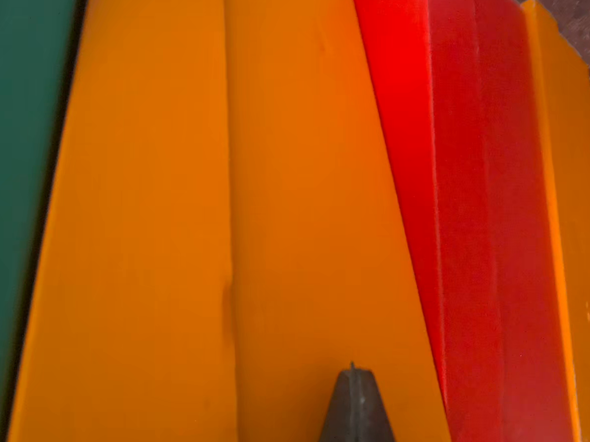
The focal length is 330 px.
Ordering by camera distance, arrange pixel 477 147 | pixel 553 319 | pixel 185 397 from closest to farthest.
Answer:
pixel 185 397, pixel 477 147, pixel 553 319

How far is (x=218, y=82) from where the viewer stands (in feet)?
0.34

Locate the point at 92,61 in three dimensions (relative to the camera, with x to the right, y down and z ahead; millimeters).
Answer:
(-48, -37, 89)

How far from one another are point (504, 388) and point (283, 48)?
0.538 ft

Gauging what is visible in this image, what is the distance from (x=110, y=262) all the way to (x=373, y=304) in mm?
77

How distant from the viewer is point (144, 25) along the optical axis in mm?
97

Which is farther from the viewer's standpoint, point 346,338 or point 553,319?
point 553,319

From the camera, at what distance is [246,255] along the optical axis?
97mm

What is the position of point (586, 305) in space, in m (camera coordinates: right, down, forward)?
(0.196, 0.054, 0.198)

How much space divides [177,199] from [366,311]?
0.07m

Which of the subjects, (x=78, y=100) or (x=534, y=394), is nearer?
(x=78, y=100)

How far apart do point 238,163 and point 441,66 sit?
105 mm

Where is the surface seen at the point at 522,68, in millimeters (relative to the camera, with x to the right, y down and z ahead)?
(151, -95, 194)

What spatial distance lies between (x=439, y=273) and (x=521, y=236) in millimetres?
79

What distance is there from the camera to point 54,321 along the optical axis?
7.4 cm

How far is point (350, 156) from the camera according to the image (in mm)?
129

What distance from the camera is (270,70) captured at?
0.12m

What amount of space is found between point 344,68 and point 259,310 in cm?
9.9

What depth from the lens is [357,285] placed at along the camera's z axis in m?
0.11

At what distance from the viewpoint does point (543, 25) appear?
0.21 meters

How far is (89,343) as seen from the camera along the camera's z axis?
76 millimetres

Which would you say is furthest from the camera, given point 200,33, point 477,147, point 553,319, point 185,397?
point 553,319
